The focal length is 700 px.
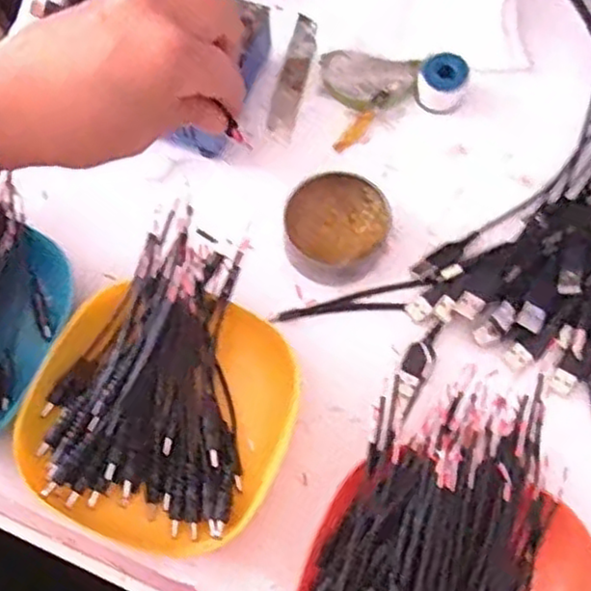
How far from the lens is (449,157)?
0.464 metres

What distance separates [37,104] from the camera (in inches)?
10.87

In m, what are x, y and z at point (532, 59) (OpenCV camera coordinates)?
(0.157, -0.157, 0.482)

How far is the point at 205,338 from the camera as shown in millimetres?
384

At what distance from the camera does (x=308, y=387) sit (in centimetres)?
40.7

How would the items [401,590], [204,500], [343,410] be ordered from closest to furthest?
[401,590] → [204,500] → [343,410]

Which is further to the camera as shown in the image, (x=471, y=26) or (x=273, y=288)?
(x=471, y=26)

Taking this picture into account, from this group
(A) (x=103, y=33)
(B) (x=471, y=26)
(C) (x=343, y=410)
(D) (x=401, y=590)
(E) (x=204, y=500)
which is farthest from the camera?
(B) (x=471, y=26)

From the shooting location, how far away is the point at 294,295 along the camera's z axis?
427 mm

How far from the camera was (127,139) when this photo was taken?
0.993 feet

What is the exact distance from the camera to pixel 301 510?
1.245ft

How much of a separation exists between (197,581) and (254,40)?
1.077ft

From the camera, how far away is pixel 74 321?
38.4 centimetres

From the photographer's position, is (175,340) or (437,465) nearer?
(437,465)

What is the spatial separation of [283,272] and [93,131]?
171 millimetres

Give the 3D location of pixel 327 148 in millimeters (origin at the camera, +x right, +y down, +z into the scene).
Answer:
(21, -96, 467)

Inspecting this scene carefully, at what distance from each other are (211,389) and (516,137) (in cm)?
25.6

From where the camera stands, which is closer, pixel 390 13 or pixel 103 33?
pixel 103 33

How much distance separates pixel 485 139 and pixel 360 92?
0.090m

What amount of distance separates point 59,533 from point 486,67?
398mm

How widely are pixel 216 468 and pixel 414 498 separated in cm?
10.4

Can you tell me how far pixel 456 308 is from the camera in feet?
1.317

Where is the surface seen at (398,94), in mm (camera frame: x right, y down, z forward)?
(68, -133, 476)
